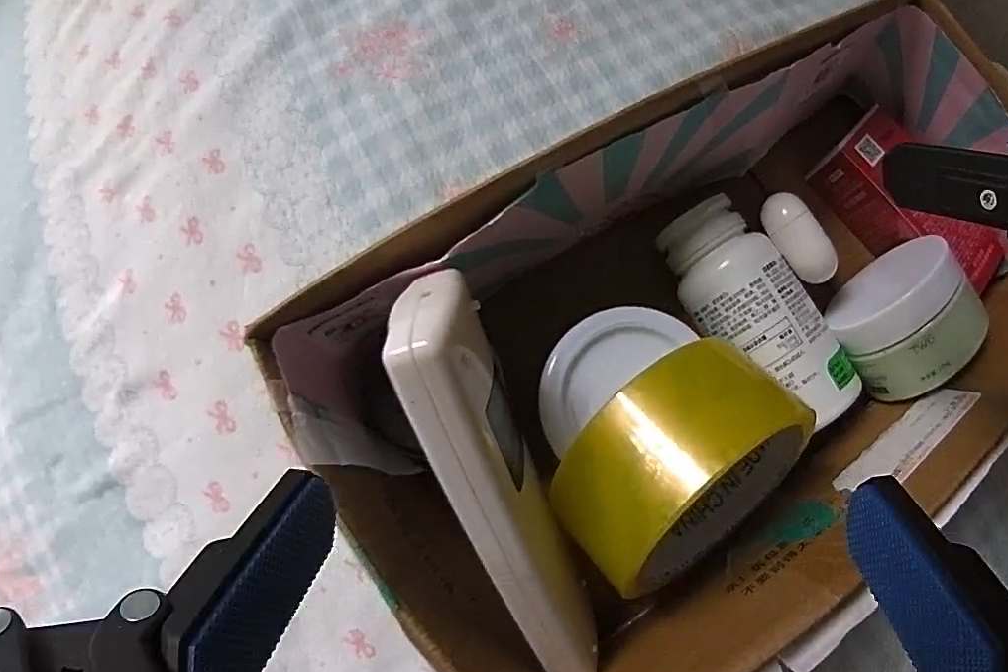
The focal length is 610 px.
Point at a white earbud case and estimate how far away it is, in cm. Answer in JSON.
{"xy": [802, 238], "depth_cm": 24.8}
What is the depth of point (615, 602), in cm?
23.5
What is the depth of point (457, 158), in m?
0.286
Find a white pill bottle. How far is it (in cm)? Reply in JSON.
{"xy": [752, 292], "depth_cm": 24.1}
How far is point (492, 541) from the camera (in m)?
0.163
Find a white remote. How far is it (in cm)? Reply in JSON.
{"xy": [475, 482], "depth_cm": 15.5}
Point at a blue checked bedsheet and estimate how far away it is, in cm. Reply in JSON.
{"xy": [296, 45], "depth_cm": 29.2}
